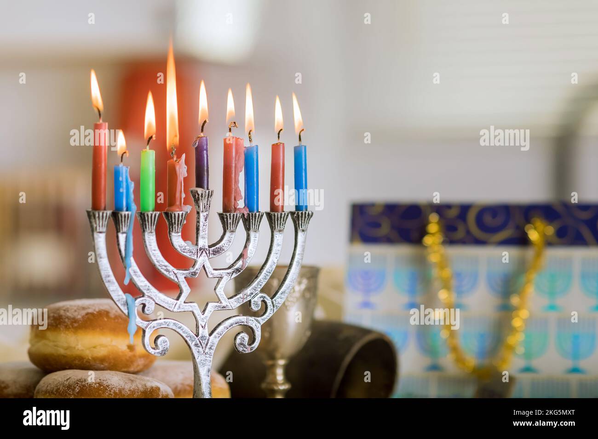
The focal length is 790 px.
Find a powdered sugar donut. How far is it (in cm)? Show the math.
Pixel: (100, 385)
Edge pixels: (37, 385), (171, 391)
Span in pixels = sqrt((171 - 37)^2 + (391 - 385)^2) = 134 px
Actual span: about 10.0 cm
Distance = focal length * actual span / span in pixels = 790 * 10.0 / 134 = 59.0 cm
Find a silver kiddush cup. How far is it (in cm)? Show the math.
Pixel: (284, 323)
Edge pixels: (274, 396), (287, 267)
Span in pixels = sqrt((287 - 274)^2 + (396 - 267)^2) = 130 px
Actual span: about 11.1 cm
Distance = focal length * actual span / span in pixels = 790 * 11.1 / 130 = 67.5 cm
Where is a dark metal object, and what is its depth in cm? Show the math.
Pixel: (325, 365)
Edge pixels: (221, 373), (396, 358)
Span in pixels = sqrt((396 - 221)^2 + (373 - 358)^2) = 176 px
Actual span: about 16.6 cm
Distance = focal length * actual span / span in pixels = 790 * 16.6 / 176 = 74.5 cm
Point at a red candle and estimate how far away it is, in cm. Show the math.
Pixel: (173, 140)
Edge pixels: (171, 41), (175, 211)
Span in pixels = sqrt((175 - 171)^2 + (211 - 41)^2) = 170 px
Actual span: about 12.3 cm
Distance = focal length * actual span / span in pixels = 790 * 12.3 / 170 = 57.2 cm
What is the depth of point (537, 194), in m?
0.82
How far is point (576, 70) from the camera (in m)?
0.81
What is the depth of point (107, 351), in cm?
61.8
